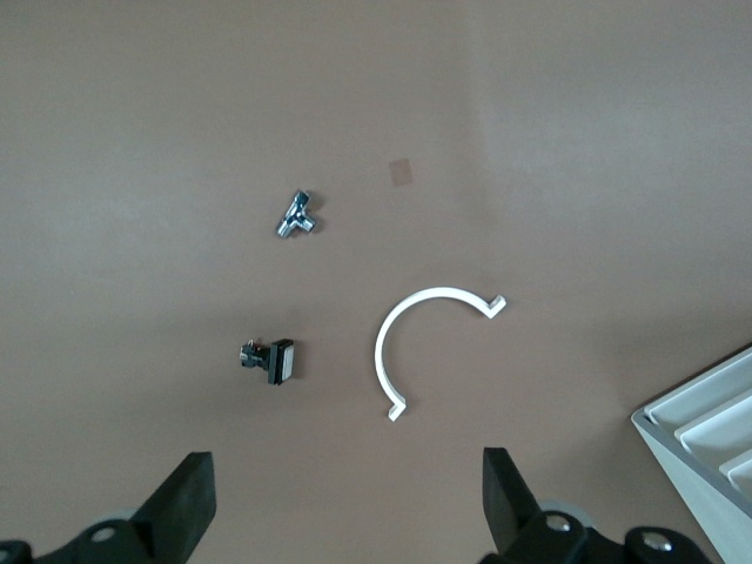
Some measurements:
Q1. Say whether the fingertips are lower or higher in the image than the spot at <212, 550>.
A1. higher

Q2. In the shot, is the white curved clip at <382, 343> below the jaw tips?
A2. no

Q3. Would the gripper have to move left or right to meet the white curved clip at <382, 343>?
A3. right

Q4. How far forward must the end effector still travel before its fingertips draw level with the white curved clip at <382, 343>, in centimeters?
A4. 39.5

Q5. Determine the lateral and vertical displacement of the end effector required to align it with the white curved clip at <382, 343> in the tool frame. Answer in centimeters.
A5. 1.3 to the right and 4.2 down

